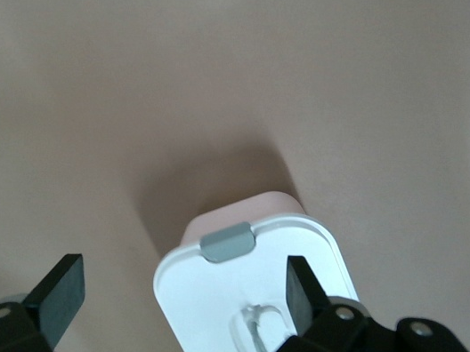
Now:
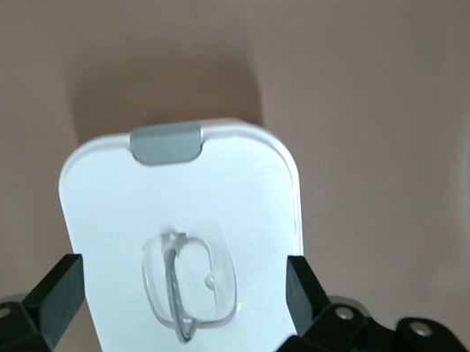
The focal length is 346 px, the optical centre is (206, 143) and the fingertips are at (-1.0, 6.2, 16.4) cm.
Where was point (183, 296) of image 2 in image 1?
out of view
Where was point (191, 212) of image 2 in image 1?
[260, 288]
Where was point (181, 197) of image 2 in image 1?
[249, 279]
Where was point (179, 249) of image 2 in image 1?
[258, 319]
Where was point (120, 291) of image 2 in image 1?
out of view
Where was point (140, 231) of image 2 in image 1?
[224, 312]
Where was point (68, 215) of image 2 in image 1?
[167, 312]
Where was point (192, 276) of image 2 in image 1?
[273, 335]
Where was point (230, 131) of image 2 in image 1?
[273, 223]
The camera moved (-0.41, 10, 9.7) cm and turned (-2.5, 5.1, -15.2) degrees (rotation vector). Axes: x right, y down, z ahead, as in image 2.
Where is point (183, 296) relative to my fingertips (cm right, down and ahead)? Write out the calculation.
In image 1: out of view, so can't triangulate
Depth ≈ 37.1 cm
Right of the camera = (x − centre x) × depth ÷ focal length = (183 − 206) × 37.1 ÷ 346 = -2.5 cm
Down from the camera = (y − centre y) × depth ÷ focal length = (296 − 143) × 37.1 ÷ 346 = 16.4 cm
From the fingertips = (right, down, depth) − fingertips = (-2.5, 16.4, 37.1) − (-1.0, 6.2, 16.4) = (-1.5, 10.2, 20.7) cm
Between the fingers? no
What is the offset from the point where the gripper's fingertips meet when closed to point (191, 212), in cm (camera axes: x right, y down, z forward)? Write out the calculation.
In image 1: (260, 288)
Lens distortion: small
With the camera's turn undone = (260, 288) rotated by (2.5, -5.1, 15.2) degrees = (192, 275)
Parallax in y = 275 − 212 = 63 px
Pixels from centre = 275 − 143 = 132 px
Depth = (focal length × move down − pixels from centre × move ahead) ÷ parallax = (346 × 10 − 132 × 9.7) ÷ 63 = (3460 − 1280.4) ÷ 63 = 2179.6 ÷ 63 = 34.6 cm
Right of the camera = (x − centre x) × depth ÷ focal length = (191 − 206) × 34.6 ÷ 346 = -1.5 cm
Down from the camera = (y − centre y) × depth ÷ focal length = (212 − 143) × 34.6 ÷ 346 = 6.9 cm
From the fingertips = (right, down, depth) − fingertips = (-1.5, 6.9, 34.6) − (-1.0, 6.2, 16.4) = (-0.5, 0.7, 18.2) cm
Between the fingers? no
